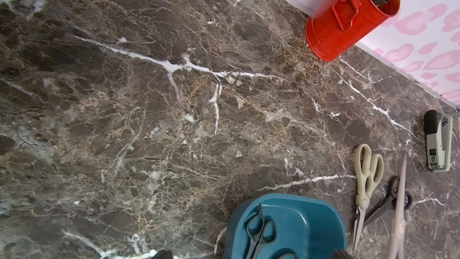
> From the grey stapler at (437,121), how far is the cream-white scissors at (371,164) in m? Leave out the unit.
0.278
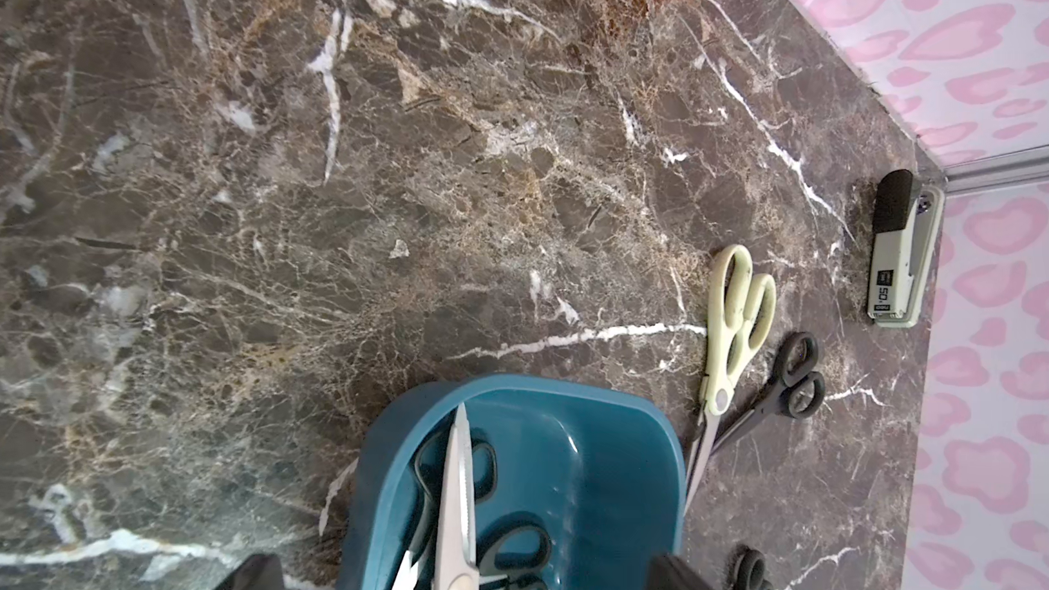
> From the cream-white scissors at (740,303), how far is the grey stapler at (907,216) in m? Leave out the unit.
0.286
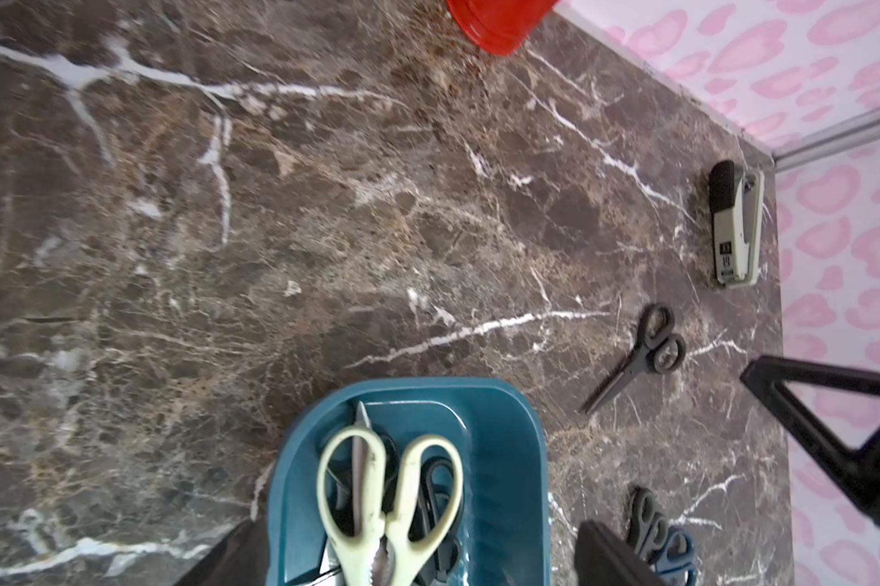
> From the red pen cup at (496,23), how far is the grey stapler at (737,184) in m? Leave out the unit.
0.390
